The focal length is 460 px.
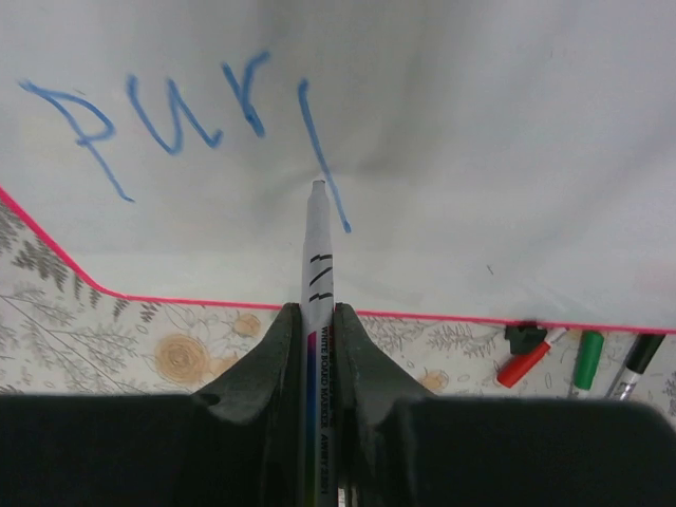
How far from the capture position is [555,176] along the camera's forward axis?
17.4 cm

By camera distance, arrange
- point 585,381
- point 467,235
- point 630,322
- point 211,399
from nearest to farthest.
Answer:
point 211,399
point 467,235
point 630,322
point 585,381

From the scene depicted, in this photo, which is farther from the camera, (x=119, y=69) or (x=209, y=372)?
(x=209, y=372)

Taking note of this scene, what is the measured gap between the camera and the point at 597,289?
255 millimetres

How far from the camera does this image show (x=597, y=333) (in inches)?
12.45

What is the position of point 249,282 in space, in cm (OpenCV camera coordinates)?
(-5.2, 1.7, 26.6)

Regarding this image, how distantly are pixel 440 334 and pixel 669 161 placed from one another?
0.188m

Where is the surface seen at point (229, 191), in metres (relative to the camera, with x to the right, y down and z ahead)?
(-0.046, -0.026, 0.191)

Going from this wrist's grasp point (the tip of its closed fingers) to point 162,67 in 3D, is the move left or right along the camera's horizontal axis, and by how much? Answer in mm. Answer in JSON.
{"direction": "left", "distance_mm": 47}

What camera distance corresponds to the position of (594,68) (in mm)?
132

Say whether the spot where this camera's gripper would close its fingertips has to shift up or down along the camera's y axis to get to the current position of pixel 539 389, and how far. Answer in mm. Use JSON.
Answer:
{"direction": "down", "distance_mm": 78}

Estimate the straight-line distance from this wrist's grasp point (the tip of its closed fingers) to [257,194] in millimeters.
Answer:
68

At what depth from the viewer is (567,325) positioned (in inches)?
11.87

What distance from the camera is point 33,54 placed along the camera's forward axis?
136mm

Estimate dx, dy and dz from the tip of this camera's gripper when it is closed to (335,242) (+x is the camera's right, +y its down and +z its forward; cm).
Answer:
(0.5, -2.5, 7.4)

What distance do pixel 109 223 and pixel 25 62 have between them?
93 mm

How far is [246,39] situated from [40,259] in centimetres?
27.0

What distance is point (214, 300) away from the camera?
11.44 inches

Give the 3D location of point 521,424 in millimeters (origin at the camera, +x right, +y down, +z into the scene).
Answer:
(13, 12, 33)

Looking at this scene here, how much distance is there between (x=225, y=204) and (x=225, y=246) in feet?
0.123

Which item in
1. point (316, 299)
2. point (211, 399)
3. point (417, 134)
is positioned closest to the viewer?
point (211, 399)

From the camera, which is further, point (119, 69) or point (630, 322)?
point (630, 322)

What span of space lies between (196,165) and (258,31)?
0.067m

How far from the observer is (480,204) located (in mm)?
192

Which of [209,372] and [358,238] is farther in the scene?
[209,372]

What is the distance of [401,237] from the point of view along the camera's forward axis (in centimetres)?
21.7

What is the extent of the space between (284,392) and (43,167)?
0.533ft
